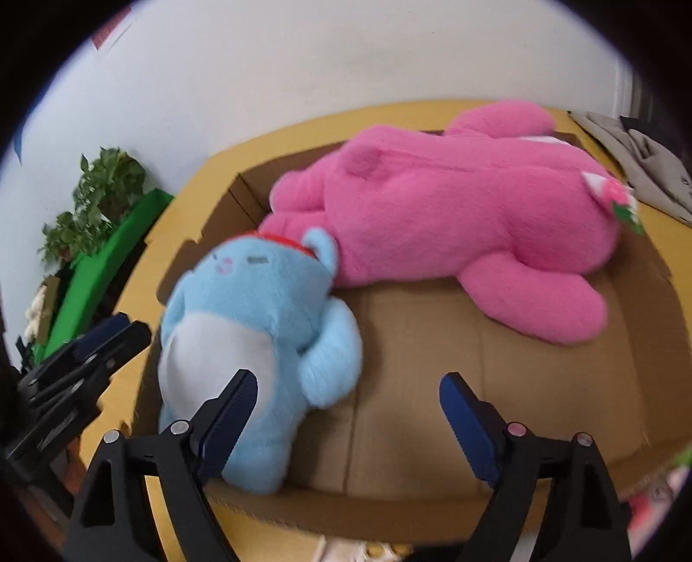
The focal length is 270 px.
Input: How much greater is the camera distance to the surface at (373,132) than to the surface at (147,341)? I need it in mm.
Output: 46
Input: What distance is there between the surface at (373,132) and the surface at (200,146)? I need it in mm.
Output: 780
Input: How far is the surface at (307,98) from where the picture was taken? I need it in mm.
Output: 534
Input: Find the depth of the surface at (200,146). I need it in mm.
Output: 666
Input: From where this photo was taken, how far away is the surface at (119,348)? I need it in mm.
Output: 117
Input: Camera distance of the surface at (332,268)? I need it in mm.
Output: 212
